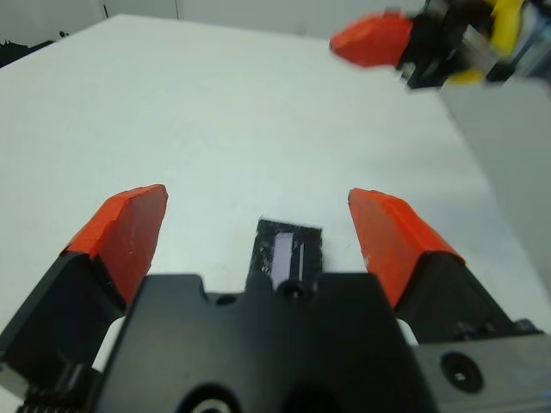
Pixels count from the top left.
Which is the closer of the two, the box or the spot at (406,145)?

The box.

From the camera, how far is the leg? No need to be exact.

Not found.

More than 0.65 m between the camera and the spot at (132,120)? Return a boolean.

False

